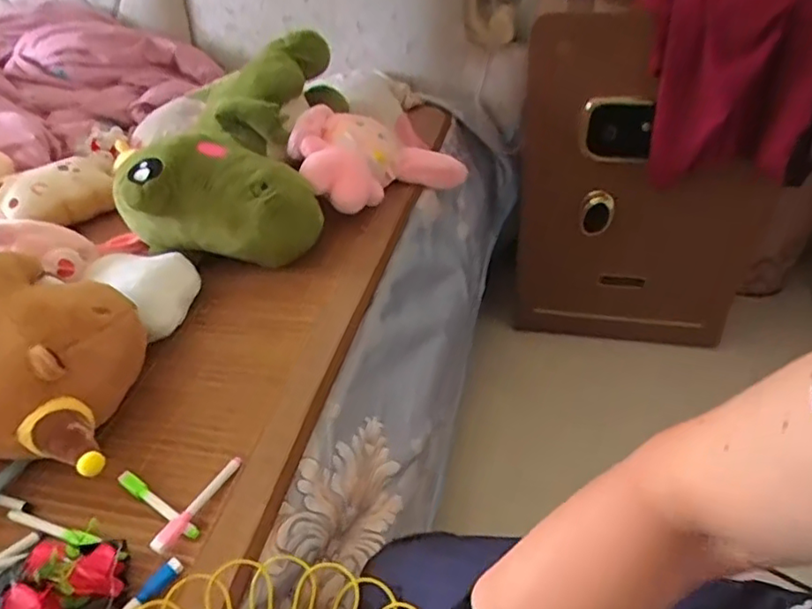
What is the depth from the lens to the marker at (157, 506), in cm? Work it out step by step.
Edges: (121, 474), (196, 538)
Actual size parallel to the image plane ≈ 9.6 cm
Size in the image = √((196 - 121)² + (538 - 474)²) = 99 px
Focal length ≈ 610 px
Distance from the camera = focal length · actual size / size in the image = 610 · 9.6 / 99 = 59.2 cm
